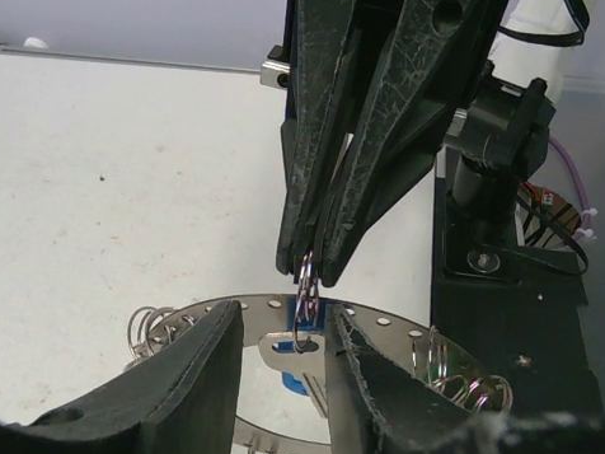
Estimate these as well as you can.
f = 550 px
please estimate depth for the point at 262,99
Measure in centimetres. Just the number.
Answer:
72.7
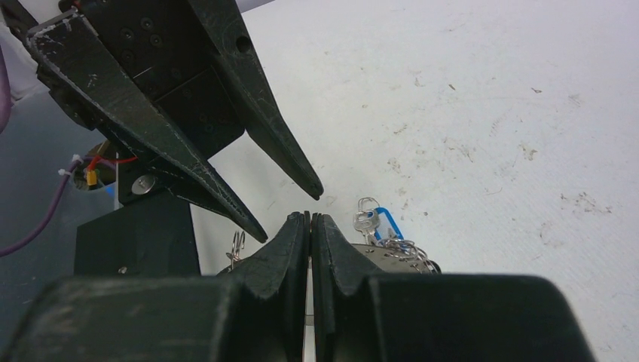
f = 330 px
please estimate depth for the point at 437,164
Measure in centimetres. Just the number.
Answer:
34.2
